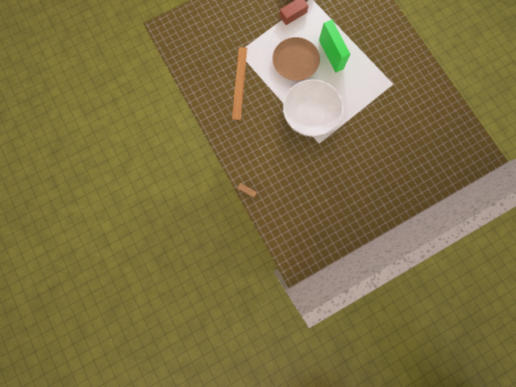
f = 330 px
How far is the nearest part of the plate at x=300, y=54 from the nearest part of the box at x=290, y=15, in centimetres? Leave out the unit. 5
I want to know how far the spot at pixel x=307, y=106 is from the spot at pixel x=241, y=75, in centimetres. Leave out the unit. 20
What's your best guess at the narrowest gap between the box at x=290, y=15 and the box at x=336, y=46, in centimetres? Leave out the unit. 9
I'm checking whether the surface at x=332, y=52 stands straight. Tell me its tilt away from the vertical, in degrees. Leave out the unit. 0
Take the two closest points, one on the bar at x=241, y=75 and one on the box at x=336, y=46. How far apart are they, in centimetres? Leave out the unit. 21
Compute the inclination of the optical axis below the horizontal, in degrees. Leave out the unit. 80
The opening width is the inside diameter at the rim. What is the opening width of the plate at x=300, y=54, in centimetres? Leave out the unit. 13
